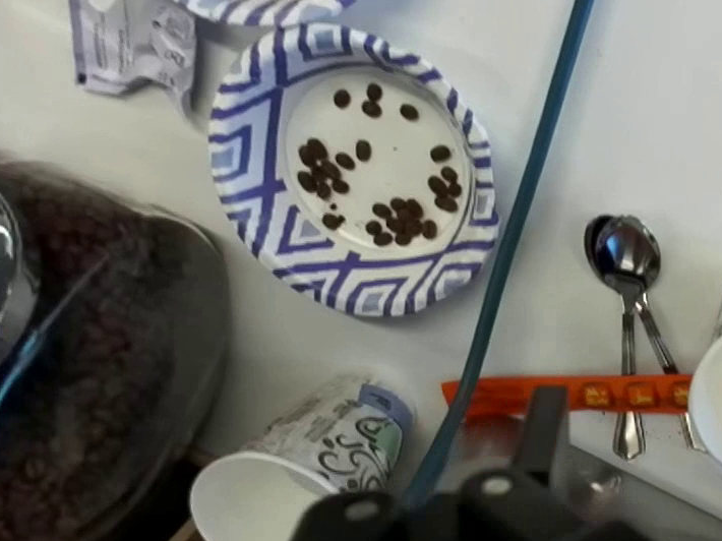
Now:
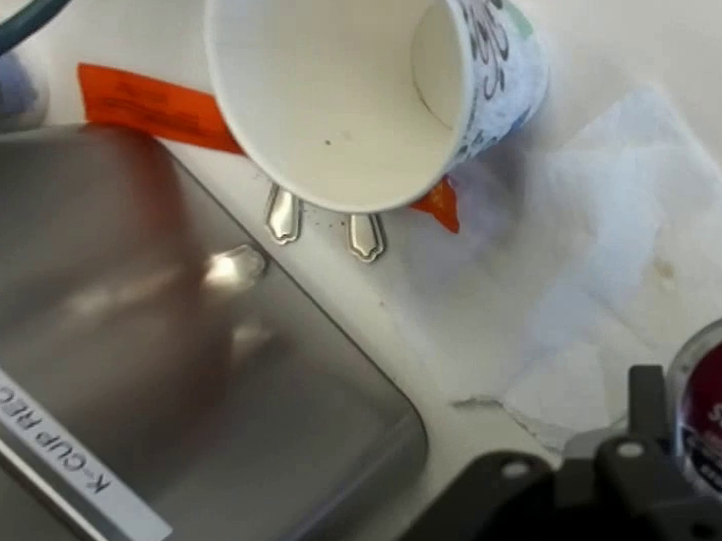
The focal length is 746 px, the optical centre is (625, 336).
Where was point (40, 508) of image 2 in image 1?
out of view
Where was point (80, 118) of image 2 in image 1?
[443, 417]
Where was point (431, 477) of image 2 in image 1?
out of view
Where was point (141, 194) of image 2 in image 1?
hidden
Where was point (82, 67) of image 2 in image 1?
[445, 385]
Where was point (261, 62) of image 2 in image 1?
[711, 404]
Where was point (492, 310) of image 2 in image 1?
out of view
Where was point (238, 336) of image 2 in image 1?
out of view
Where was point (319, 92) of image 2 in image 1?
out of view
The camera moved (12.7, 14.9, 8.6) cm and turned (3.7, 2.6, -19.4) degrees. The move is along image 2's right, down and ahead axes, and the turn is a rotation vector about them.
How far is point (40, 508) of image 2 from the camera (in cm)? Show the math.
Match in image 1: out of view, so can't triangulate
Estimated depth ≈ 23.3 cm
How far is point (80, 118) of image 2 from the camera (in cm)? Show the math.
Match in image 1: (443, 417)
Lens distortion: small
Corrected for the turn = (443, 417) rotated by (-3.7, -2.6, 19.4) degrees = (381, 394)
Disparity in x = 381 − 80 = 301 px
Pixels from centre = 381 − 625 = -244 px
Depth = (focal length × move right − pixels from centre × move ahead) / disparity = (746 × 12.7 − (-244) × 8.6) / 301 = (9474.2 − (-2098.4)) / 301 = 11572.6 / 301 = 38.4 cm
